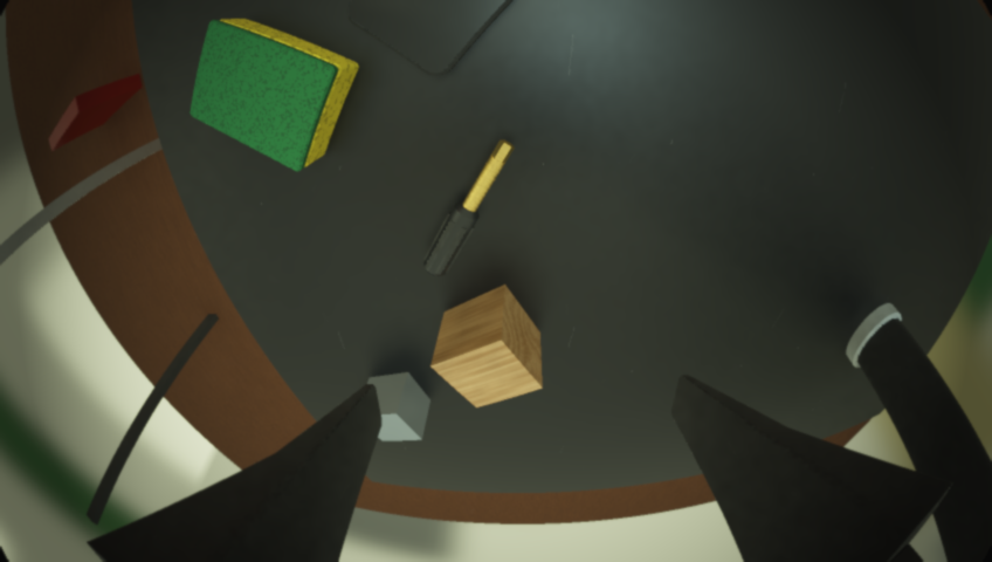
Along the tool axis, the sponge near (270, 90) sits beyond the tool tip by 0.071 m.
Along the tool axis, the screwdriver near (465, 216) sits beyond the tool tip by 0.110 m.
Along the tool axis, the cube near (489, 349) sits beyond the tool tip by 0.102 m.
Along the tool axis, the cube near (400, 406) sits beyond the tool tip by 0.158 m.
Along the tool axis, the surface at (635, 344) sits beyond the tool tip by 0.161 m.
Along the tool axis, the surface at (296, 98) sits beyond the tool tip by 0.073 m.
